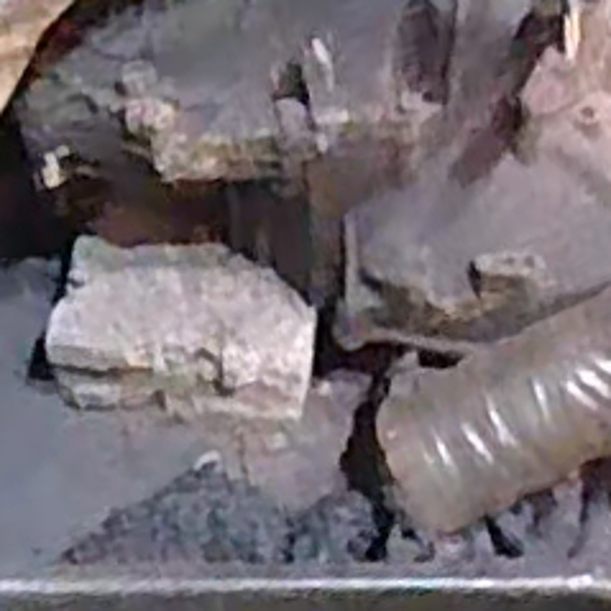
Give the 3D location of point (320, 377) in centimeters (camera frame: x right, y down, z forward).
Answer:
(1.0, 4.7, 96.3)

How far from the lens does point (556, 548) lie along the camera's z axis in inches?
33.91

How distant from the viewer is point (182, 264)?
953mm

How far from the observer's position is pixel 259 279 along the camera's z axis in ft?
3.096

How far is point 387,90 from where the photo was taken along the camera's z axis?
817 millimetres

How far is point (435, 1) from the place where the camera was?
792 millimetres

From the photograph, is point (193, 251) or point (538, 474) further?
point (193, 251)

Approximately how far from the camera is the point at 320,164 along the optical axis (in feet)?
2.744

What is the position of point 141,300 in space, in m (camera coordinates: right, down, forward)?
(-0.102, -0.003, 0.929)

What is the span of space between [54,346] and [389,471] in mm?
219

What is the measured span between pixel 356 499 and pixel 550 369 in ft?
0.455

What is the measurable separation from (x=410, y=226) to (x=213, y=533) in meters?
0.213

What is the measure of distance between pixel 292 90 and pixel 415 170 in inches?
3.36

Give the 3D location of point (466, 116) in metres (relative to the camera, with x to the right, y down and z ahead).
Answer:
(0.090, -0.105, 0.832)

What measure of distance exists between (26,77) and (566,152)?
307 millimetres

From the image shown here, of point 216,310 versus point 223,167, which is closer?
point 223,167

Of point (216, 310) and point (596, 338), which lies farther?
point (216, 310)

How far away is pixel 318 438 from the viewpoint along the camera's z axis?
37.21 inches

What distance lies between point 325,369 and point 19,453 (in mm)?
203

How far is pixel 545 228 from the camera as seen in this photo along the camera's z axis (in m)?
0.865

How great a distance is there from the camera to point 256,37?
2.650 feet
